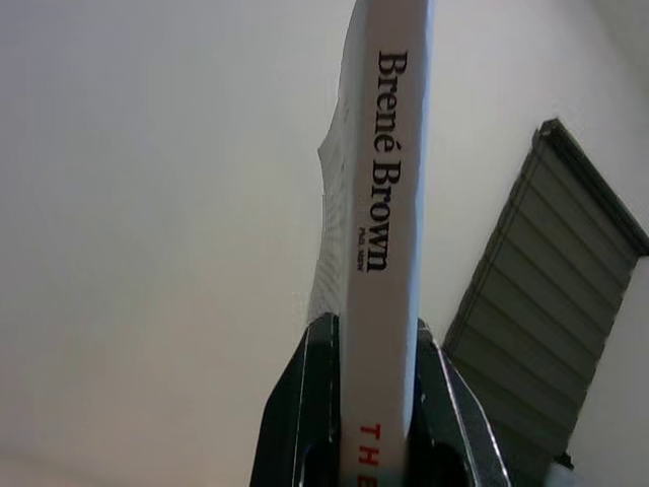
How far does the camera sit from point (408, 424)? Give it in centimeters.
6.5cm
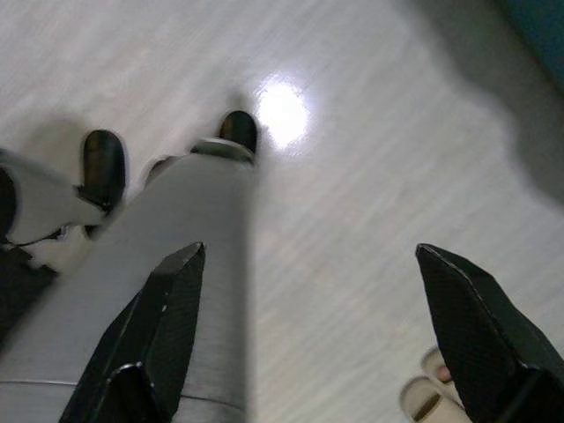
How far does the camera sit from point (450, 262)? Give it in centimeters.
9.3cm
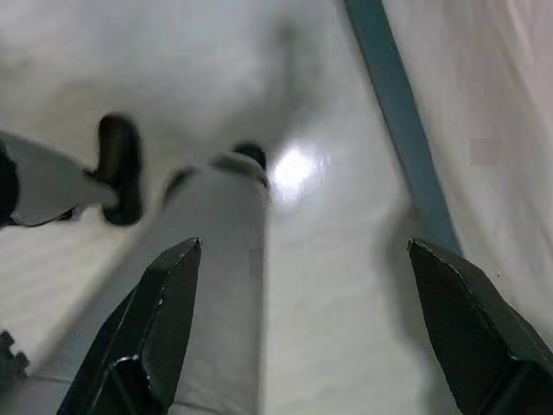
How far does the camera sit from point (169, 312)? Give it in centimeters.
8.2cm
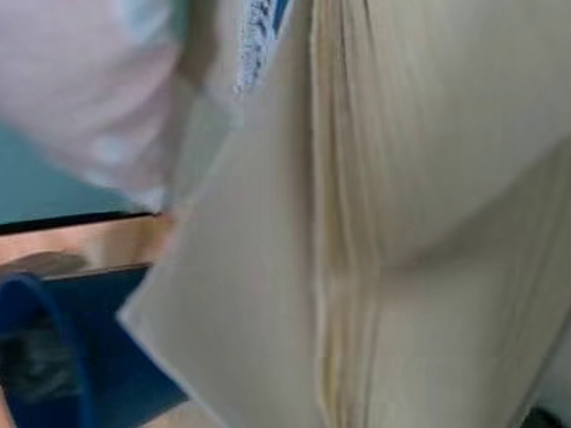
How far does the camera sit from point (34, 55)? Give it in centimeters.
22.3cm
